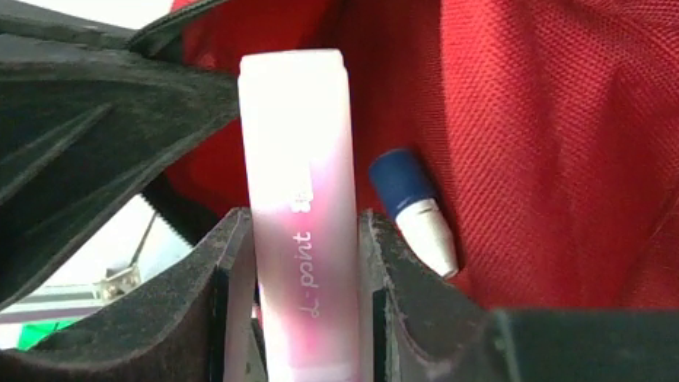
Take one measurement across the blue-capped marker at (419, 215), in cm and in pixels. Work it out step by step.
True size ≈ 5.2 cm
Opposite edges: (383, 154), (454, 272)
Size in the image = √((454 − 383)² + (272 − 154)²) = 138 px
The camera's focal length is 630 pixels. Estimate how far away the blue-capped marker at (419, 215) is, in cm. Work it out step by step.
Distance from the camera = focal length × true size / size in the image = 630 × 5.2 / 138 = 23.7 cm
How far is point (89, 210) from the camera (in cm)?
15.3
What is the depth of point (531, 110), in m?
0.12
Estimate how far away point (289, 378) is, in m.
0.15
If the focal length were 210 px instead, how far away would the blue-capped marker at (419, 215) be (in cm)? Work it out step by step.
Distance from the camera = focal length × true size / size in the image = 210 × 5.2 / 138 = 7.9 cm
